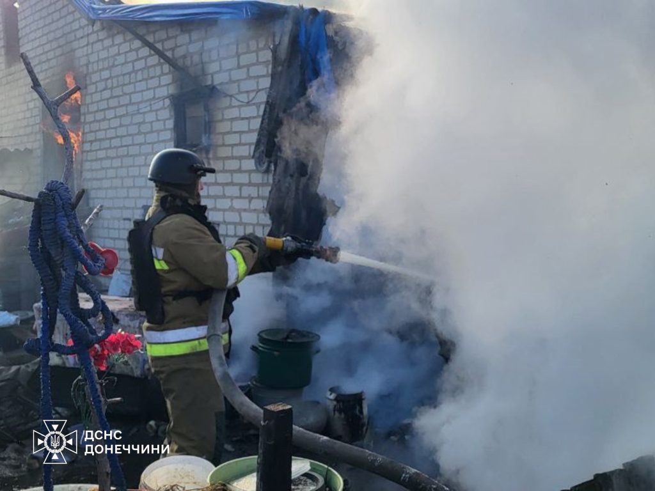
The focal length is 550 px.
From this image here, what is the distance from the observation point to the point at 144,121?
8234 millimetres

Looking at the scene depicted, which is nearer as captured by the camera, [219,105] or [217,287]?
[217,287]

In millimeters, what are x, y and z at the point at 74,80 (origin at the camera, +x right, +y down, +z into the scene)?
(-4424, -2892, 9680)

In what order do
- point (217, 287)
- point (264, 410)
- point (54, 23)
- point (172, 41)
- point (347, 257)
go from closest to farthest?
point (264, 410) → point (217, 287) → point (347, 257) → point (172, 41) → point (54, 23)

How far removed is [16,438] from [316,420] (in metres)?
2.75

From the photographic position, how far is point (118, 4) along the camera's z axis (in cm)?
881

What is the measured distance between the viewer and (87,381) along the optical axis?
6.29ft

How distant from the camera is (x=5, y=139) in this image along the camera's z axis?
1179 centimetres

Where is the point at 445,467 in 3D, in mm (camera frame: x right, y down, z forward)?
(827, 1553, 3879)

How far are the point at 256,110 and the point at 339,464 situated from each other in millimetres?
4073

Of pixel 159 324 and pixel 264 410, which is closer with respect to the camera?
pixel 264 410

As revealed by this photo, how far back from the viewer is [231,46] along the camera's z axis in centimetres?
680

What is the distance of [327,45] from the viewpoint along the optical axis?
5895mm

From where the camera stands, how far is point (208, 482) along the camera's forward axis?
213 cm

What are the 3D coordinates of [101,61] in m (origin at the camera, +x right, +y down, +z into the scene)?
(-3.68, -2.99, 9.01)

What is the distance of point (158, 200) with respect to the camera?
3.55 meters

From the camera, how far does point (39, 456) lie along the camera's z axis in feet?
15.1

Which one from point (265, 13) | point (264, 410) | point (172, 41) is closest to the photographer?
point (264, 410)

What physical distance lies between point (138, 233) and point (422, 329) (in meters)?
3.03

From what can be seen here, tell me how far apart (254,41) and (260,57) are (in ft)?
0.74

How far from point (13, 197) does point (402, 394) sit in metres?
4.26

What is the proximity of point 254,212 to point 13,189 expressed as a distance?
7812mm

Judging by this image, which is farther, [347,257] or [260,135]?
[260,135]
